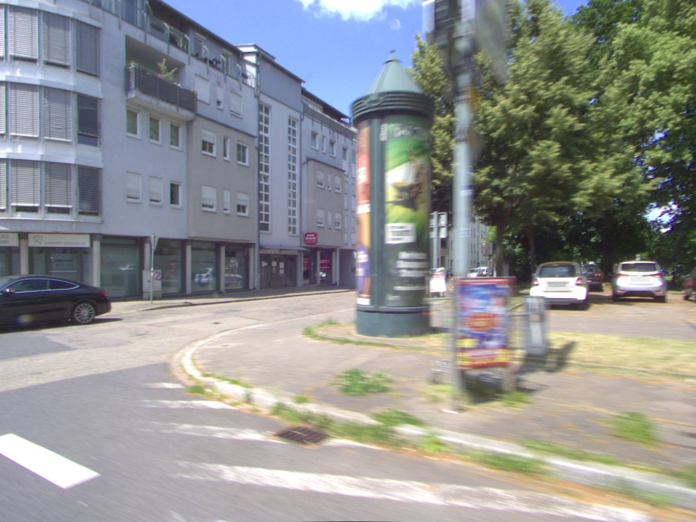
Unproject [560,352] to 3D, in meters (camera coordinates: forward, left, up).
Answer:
(6.37, -3.17, -1.31)

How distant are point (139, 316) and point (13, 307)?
13.2 feet

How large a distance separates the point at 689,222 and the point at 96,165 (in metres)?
29.4

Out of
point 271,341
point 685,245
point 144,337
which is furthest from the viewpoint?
point 685,245

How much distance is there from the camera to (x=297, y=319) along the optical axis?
14.2 meters

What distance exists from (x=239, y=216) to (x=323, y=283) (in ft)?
36.5

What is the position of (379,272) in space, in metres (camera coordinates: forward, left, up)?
(7.94, -0.58, -0.21)

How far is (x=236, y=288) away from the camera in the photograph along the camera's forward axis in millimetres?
25243

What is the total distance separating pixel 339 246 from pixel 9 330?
24.3 metres

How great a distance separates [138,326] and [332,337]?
664cm

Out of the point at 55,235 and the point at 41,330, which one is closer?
the point at 41,330

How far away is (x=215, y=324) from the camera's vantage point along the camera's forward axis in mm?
12424

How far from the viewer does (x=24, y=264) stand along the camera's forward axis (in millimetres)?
17116

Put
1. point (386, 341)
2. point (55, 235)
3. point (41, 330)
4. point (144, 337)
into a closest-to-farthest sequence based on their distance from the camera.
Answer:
1. point (386, 341)
2. point (144, 337)
3. point (41, 330)
4. point (55, 235)

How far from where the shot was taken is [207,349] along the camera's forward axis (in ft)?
27.5

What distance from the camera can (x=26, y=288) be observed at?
37.8ft

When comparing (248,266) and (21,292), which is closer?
(21,292)

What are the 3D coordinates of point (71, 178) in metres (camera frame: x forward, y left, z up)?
(16.95, 10.97, 3.15)

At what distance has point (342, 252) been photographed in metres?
38.6

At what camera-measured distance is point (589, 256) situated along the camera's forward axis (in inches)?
1437

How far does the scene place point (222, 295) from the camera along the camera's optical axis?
22561 millimetres

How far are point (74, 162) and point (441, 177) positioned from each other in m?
14.7

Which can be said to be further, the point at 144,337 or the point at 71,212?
the point at 71,212
